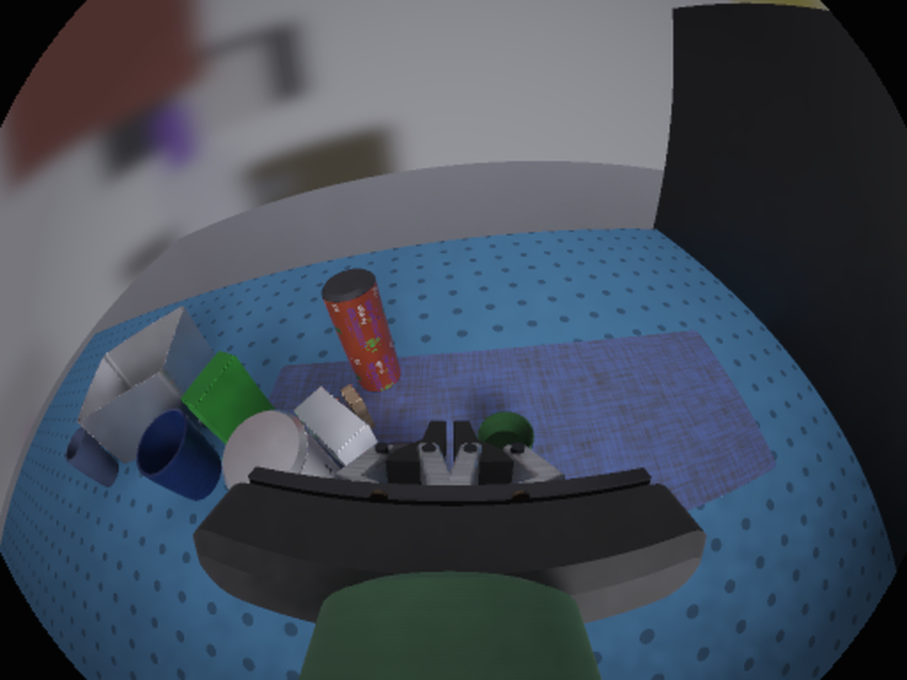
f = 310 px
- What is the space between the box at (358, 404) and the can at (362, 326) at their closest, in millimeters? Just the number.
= 25
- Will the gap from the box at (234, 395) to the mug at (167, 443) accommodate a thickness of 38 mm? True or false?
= false
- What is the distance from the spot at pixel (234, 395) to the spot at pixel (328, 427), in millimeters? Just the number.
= 102
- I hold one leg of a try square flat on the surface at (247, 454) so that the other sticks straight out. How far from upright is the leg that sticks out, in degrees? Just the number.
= 0
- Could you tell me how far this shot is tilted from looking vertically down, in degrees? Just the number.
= 47
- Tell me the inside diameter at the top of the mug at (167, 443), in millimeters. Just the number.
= 82
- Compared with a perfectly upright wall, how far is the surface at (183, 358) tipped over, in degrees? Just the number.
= 0
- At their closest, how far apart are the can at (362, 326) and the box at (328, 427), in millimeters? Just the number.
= 42
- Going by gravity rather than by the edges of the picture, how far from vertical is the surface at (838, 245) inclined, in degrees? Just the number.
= 0
